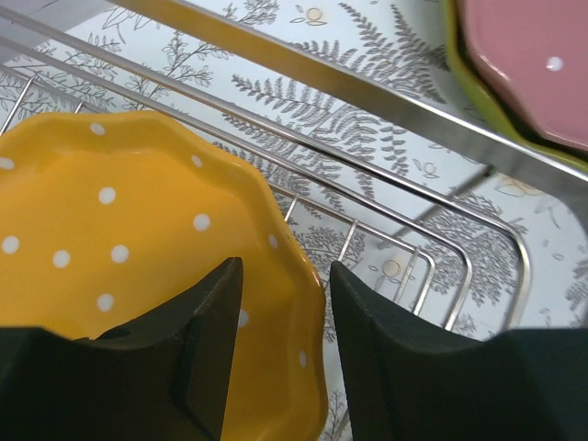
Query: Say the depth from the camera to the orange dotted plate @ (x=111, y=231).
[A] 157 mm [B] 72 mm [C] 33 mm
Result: A
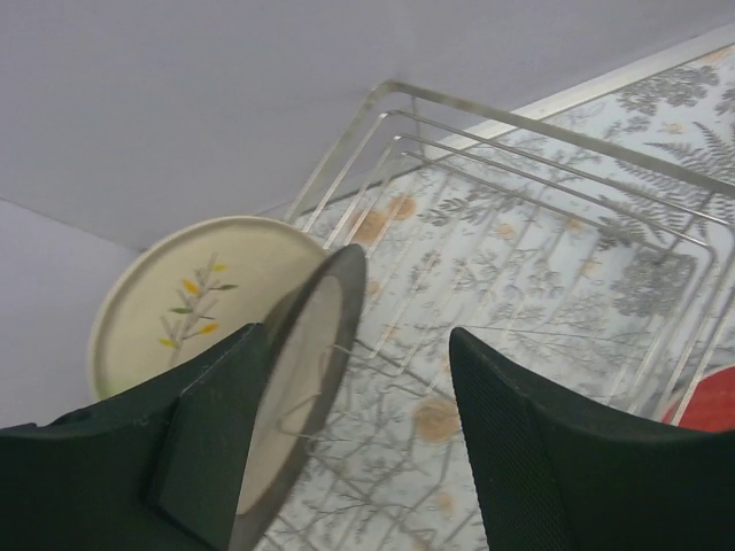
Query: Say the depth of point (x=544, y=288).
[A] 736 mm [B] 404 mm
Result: B
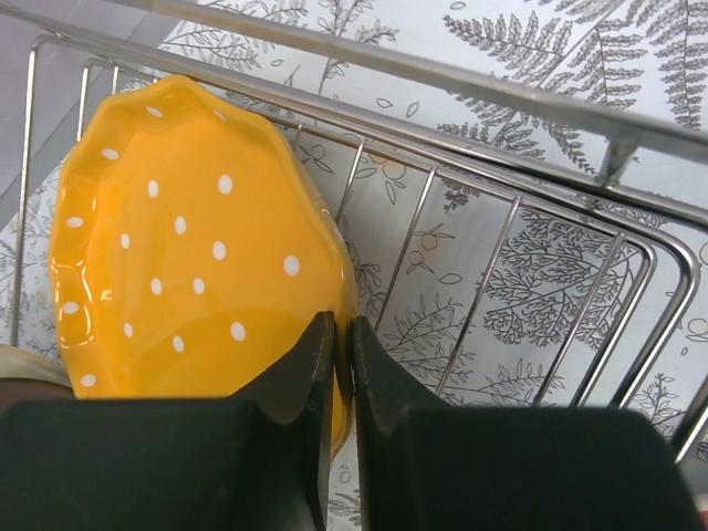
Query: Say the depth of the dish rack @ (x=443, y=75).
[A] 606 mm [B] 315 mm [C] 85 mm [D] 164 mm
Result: D
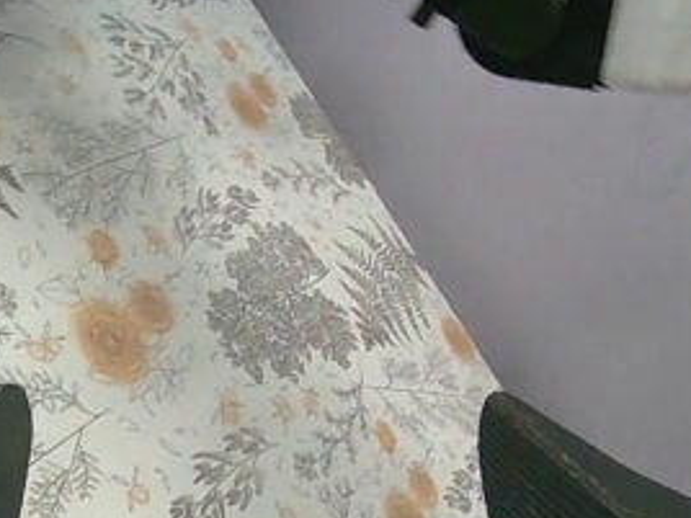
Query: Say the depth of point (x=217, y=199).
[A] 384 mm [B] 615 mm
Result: B
